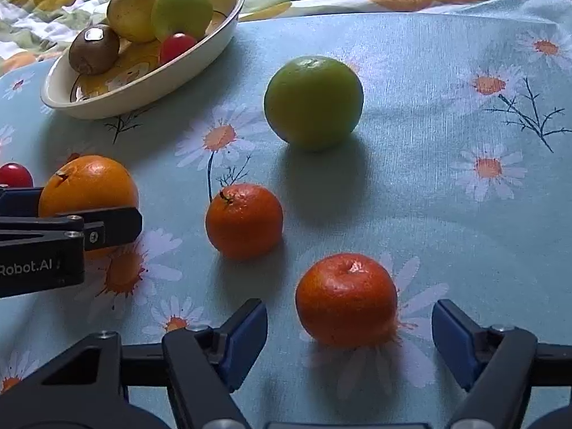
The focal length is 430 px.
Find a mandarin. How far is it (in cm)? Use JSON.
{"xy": [347, 300], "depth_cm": 14.0}
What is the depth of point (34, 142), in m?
0.30
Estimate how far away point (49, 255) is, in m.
0.12
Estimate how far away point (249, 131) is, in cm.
25.5
